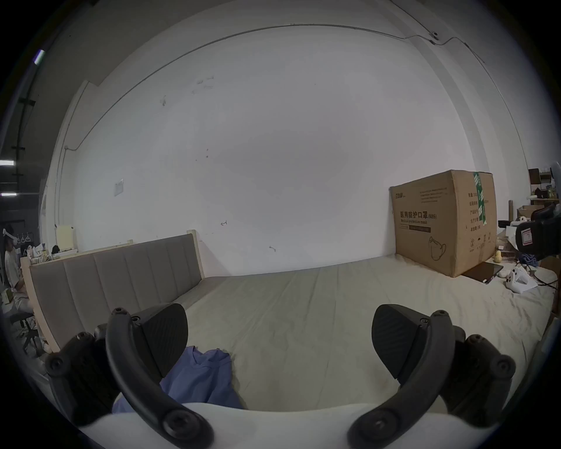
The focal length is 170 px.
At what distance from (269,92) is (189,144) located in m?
0.796

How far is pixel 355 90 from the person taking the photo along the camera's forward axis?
1.003 m

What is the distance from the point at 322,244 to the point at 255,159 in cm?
77.0

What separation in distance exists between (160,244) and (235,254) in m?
0.543

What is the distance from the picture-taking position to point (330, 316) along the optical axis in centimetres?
51.6

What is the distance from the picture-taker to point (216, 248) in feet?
3.914

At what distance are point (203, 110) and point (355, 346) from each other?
1.800 m

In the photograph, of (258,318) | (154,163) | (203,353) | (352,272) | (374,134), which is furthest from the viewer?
(154,163)

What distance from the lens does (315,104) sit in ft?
3.463

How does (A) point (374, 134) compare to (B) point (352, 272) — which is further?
(A) point (374, 134)

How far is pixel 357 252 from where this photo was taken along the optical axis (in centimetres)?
109.7

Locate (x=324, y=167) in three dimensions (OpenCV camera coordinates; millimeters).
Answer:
(305, -399, 1087)

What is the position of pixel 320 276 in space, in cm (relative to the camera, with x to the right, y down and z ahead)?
(23.0, 29.7, 91.3)

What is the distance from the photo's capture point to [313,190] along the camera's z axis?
3.625ft

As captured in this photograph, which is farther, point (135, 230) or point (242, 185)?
point (135, 230)

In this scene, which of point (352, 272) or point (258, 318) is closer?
point (258, 318)

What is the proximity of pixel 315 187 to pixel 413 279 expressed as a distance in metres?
0.823

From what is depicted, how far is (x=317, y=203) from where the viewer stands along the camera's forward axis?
1108 millimetres

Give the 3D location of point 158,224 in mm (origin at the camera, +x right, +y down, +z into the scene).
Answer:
(-1099, -11, 1229)

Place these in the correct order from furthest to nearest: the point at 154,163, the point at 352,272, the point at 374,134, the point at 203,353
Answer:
the point at 154,163 > the point at 374,134 > the point at 352,272 > the point at 203,353

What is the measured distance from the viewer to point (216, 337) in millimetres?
455

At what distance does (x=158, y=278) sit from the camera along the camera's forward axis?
71.3cm

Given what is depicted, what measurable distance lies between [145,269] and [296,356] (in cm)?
78.3
